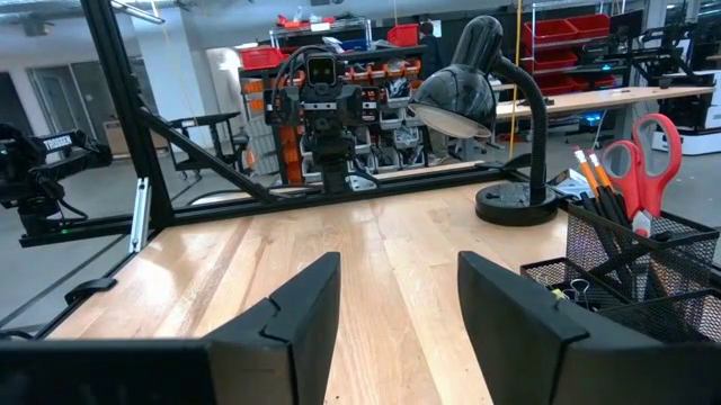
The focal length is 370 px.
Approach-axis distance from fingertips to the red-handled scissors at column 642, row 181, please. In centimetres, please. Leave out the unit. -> 22.0
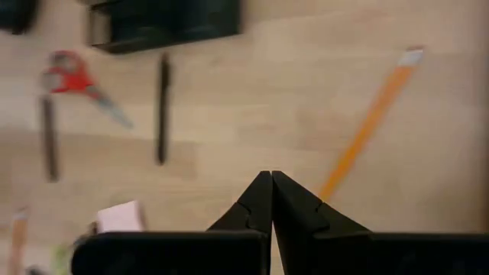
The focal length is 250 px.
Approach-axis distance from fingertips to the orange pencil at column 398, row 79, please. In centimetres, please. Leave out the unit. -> 14.0
